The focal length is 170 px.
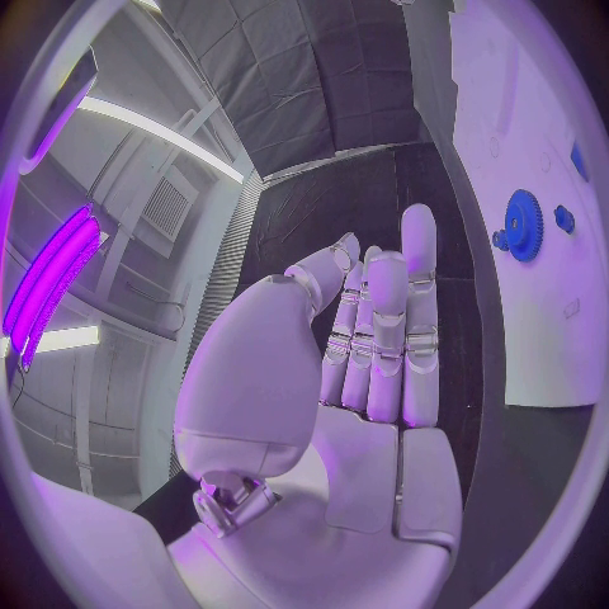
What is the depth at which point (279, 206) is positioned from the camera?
114.5 cm

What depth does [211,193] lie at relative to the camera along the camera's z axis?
5.799 feet

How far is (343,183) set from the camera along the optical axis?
0.959 metres

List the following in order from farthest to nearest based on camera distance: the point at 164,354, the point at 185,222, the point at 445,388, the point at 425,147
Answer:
the point at 185,222
the point at 164,354
the point at 425,147
the point at 445,388

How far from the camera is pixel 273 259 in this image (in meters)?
1.015

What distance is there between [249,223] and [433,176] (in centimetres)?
127.7

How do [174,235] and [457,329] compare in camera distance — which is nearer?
[457,329]

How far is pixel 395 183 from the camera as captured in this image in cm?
80.7

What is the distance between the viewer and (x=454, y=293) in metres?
0.581

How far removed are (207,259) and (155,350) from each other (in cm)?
89.9

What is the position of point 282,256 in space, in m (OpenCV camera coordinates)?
(-0.151, -0.232, 0.990)

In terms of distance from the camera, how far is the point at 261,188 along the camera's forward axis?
133.5 centimetres

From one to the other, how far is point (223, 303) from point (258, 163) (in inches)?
35.43

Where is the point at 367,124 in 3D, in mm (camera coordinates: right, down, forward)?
(376, -925, 835)

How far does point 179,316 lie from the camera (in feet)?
4.142

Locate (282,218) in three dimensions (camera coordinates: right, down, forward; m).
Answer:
(-0.172, -0.468, 1.091)

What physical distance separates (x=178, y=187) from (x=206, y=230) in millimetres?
522

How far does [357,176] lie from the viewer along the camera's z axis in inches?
36.61

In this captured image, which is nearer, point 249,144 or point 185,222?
point 249,144

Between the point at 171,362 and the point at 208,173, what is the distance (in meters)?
1.801

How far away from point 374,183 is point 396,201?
0.563 ft

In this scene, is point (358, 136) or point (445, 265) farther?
point (358, 136)

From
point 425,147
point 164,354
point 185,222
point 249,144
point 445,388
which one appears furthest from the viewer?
point 185,222
